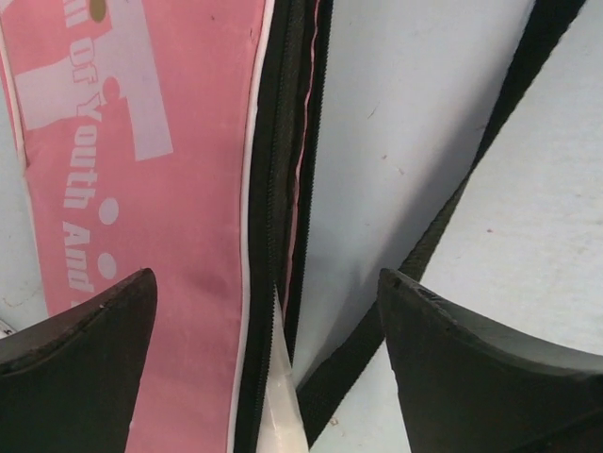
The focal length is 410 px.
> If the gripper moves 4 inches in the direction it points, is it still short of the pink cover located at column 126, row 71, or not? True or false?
False.
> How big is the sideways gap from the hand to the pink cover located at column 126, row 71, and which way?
Left by 2.3 inches.
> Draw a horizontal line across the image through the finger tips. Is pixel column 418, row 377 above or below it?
Below.
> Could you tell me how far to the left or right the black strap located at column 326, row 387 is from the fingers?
Right by 1.1 inches.
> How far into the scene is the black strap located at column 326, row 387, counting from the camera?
7.4 inches.
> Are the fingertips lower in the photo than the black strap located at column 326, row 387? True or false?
False.
